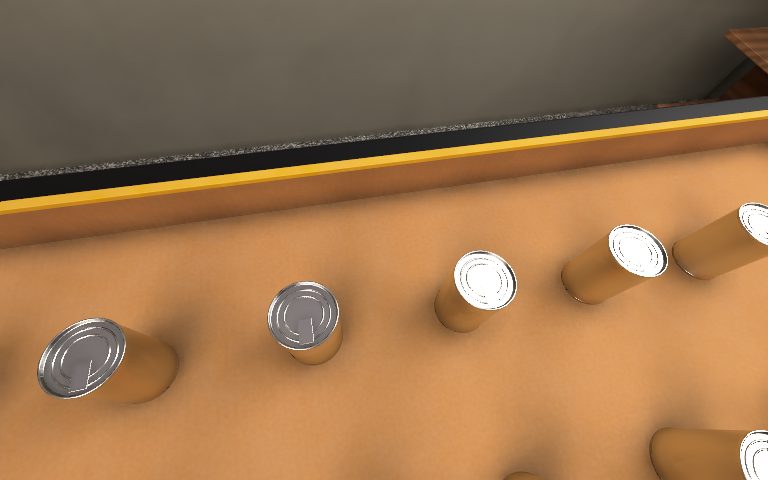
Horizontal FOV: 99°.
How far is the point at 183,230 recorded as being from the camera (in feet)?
1.57

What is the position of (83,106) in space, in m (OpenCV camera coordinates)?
(-1.061, -0.471, 1.172)

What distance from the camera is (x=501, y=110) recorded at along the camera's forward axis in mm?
1636

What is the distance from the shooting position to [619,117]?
671 millimetres

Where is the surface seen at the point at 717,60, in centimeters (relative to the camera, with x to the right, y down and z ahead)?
(166.7, -89.7, 165.9)

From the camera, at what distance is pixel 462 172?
0.52 metres

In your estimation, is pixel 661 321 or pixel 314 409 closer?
pixel 314 409

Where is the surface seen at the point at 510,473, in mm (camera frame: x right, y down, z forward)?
(140, 258, 366)

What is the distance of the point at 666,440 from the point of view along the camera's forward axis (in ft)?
1.22

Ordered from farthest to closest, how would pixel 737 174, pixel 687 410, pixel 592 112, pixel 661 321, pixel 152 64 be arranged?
pixel 592 112 → pixel 152 64 → pixel 737 174 → pixel 661 321 → pixel 687 410

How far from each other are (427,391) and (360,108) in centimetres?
129.4

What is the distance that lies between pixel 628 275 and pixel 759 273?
32.3 cm

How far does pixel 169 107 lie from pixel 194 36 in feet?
1.04

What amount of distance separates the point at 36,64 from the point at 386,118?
1.19 m

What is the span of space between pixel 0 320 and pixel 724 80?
285.2 cm

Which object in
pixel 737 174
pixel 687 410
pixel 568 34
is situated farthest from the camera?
pixel 568 34

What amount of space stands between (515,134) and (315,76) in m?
0.92

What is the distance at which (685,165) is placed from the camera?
0.61m

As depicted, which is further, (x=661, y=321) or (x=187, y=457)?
(x=661, y=321)

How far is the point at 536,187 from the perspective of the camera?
562 millimetres

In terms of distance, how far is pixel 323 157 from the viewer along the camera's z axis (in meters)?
0.57

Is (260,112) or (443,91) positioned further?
(443,91)

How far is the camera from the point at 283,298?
0.34 m
